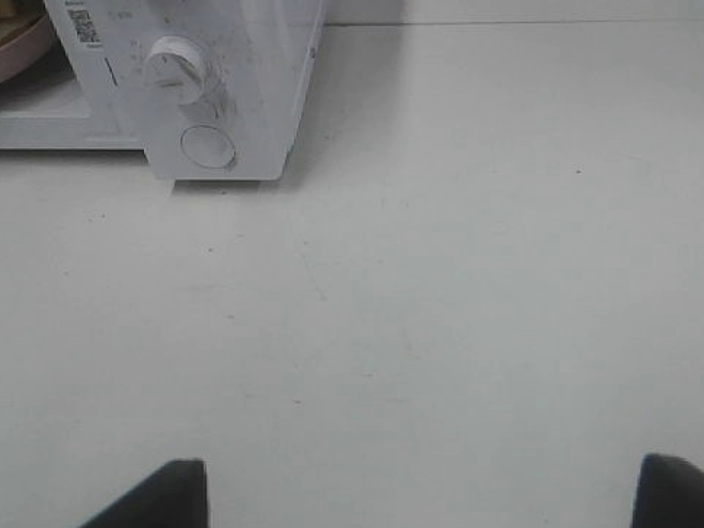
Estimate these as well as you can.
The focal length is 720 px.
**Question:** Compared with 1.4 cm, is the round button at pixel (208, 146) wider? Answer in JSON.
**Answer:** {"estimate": true}

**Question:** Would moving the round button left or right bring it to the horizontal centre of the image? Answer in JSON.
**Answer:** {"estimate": "right"}

